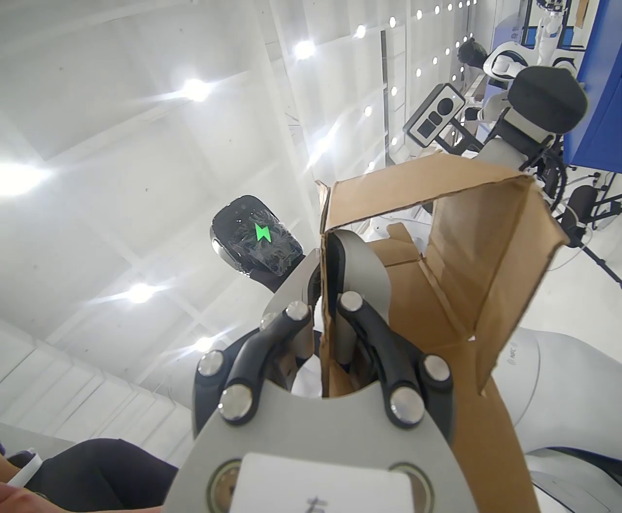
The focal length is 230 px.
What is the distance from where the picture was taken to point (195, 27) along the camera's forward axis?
250.2 cm

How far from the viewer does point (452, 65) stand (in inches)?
232.86

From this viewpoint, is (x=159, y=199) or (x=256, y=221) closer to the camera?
(x=256, y=221)

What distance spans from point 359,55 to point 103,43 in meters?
3.937

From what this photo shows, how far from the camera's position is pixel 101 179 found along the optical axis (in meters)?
2.397

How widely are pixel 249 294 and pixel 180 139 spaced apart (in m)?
2.552

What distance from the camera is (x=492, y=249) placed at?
0.107 metres

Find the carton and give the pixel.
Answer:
(437, 272)

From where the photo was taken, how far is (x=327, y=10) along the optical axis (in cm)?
352.6

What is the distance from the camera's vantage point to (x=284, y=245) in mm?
537

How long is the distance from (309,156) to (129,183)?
108.09 inches

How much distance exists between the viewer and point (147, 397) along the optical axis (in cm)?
318.6

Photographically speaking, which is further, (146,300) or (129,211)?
(146,300)

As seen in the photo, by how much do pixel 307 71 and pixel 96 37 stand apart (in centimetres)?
274.0

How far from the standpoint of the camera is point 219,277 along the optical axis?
3590 millimetres

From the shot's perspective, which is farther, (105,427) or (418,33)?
(418,33)

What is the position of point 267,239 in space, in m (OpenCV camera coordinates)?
(-0.110, -0.006, 0.530)

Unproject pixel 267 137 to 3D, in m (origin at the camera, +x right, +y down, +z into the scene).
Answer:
(-0.736, -1.580, 3.471)
